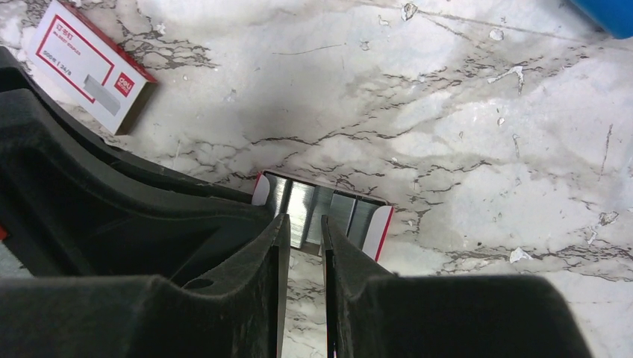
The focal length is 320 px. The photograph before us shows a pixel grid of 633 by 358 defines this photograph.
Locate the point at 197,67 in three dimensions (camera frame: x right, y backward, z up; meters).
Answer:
(-0.066, -0.177, 0.062)

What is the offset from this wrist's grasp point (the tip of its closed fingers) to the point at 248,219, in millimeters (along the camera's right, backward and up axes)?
(-28, -5, 0)

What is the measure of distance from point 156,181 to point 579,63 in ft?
0.618

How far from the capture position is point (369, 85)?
6.39 inches

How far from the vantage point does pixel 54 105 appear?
10.0 centimetres

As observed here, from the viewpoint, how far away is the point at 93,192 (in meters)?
0.083

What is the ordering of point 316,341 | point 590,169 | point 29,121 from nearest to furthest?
point 29,121
point 590,169
point 316,341

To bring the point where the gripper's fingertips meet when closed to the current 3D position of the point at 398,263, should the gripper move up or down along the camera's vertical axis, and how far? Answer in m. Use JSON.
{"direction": "down", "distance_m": 0.027}

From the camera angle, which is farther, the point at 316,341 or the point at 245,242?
the point at 316,341

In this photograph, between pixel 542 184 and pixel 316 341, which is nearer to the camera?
pixel 542 184

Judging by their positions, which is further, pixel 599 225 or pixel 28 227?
pixel 599 225

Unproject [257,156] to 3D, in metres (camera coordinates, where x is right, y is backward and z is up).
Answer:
(-0.034, -0.181, 0.014)

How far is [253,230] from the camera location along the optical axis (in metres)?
0.162

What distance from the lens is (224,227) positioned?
144 millimetres

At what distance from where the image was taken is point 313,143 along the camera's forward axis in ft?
0.569

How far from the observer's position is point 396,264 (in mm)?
178

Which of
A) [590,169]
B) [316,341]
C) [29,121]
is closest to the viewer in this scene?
[29,121]

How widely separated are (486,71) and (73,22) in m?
0.217

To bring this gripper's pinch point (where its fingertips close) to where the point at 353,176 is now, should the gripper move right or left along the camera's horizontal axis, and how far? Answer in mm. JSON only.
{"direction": "right", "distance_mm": 24}

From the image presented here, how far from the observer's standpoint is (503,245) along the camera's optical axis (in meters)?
0.165

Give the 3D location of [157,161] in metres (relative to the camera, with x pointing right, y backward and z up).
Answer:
(-0.097, -0.193, 0.012)

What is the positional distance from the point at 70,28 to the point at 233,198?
0.132 metres

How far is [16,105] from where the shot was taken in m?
0.071

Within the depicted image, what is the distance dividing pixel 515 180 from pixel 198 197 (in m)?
0.149

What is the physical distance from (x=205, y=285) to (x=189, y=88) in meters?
0.140

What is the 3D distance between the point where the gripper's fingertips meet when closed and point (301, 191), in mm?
26

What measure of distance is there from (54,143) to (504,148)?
17.2cm
